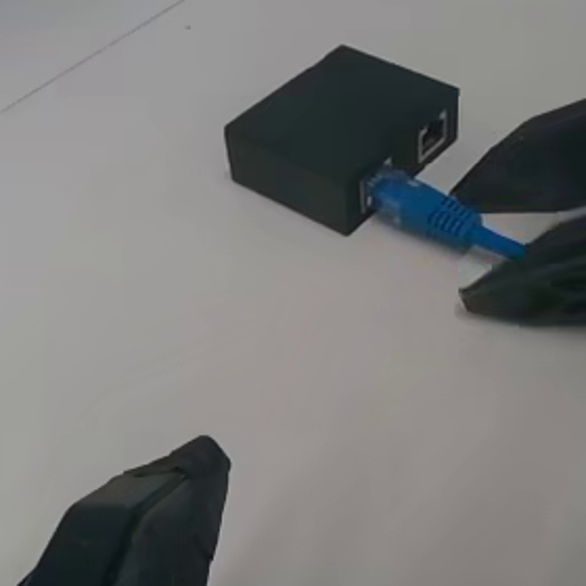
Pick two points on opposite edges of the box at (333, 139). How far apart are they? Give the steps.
Real size ≈ 5.9 cm
Opposite edges: (266, 198), (411, 71)
Apparent size = sqrt((411 - 266)^2 + (198 - 71)^2) = 193 px
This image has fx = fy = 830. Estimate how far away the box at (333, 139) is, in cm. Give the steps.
Depth = focal length * real size / apparent size = 830 * 5.9 / 193 = 25.4 cm
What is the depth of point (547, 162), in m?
0.219
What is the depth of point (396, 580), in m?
0.166
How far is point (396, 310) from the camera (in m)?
0.213
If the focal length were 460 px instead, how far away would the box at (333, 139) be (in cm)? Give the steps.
Depth = focal length * real size / apparent size = 460 * 5.9 / 193 = 14.1 cm
